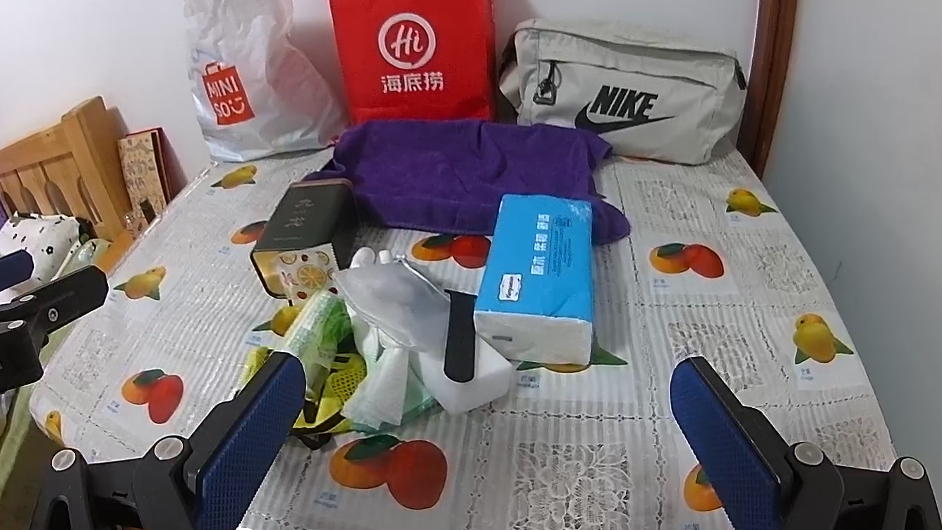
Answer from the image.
If someone wrote a minus sign in front of their answer for the length of the grey Nike bag at pixel 660,95 minus the length of the blue tissue pack, did they err?
yes
Which of the blue tissue pack or the grey Nike bag at pixel 660,95 would a compact lightbox less easily hold for photographing?
the grey Nike bag
